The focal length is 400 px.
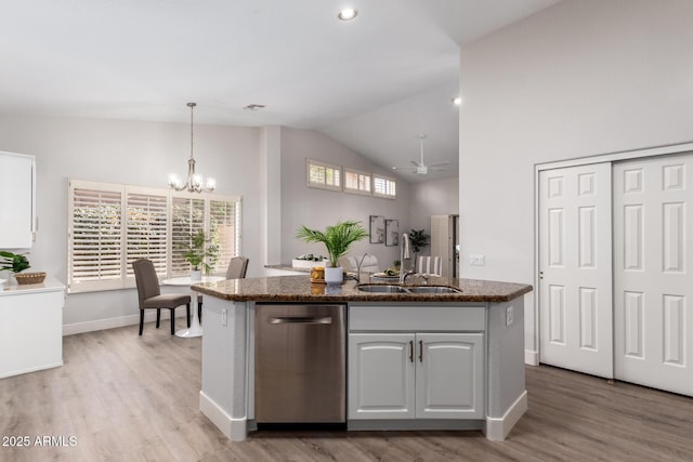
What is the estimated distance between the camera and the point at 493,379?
2.50m

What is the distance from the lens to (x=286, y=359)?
2514mm

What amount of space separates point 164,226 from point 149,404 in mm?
3553

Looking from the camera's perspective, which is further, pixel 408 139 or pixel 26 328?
pixel 408 139

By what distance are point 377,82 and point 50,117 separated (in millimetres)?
4250

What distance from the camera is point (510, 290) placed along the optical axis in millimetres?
2629

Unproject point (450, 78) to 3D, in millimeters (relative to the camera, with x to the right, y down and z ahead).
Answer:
(1467, -2143, 5570)

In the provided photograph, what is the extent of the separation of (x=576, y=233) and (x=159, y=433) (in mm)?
3821

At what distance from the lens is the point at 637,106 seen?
3332mm

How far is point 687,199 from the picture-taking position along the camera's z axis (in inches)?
125

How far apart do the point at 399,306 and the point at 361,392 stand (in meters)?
0.60

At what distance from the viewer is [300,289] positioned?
8.81 ft

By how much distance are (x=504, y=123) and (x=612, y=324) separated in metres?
2.19

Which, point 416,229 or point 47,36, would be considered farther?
point 416,229

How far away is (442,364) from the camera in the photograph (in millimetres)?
2521

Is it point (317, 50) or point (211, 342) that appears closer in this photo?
point (211, 342)

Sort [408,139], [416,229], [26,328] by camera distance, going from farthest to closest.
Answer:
[416,229]
[408,139]
[26,328]

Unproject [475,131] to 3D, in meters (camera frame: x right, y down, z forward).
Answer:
(1.45, -1.12, 4.45)

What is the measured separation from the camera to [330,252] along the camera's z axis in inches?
116

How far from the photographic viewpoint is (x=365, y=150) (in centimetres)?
908

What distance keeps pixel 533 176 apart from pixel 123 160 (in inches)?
211

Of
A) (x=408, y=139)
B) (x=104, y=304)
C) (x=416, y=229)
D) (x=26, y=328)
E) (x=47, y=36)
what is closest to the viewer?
(x=47, y=36)

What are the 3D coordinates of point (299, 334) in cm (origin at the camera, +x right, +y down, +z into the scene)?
(-30, 66, 251)
